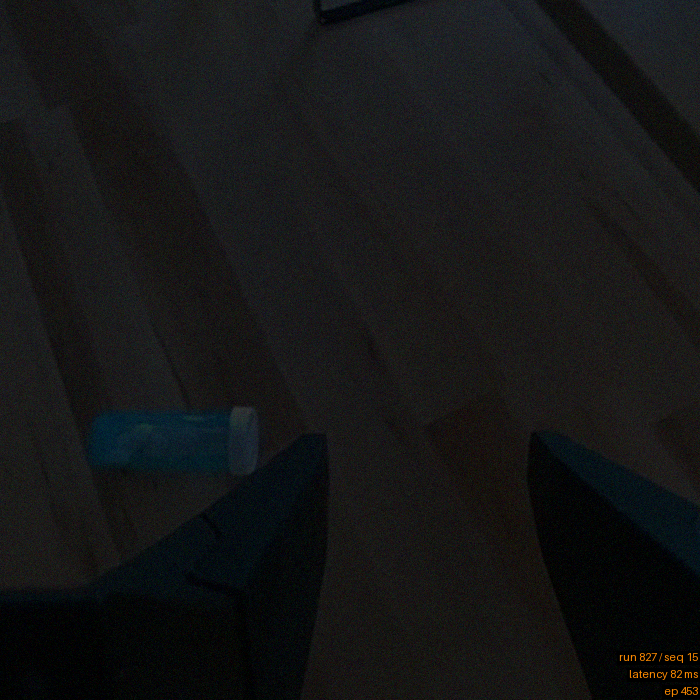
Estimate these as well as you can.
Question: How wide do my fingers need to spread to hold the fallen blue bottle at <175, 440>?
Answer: Roughly 2.4 cm.

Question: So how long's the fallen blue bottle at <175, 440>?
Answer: Roughly 6.7 cm.

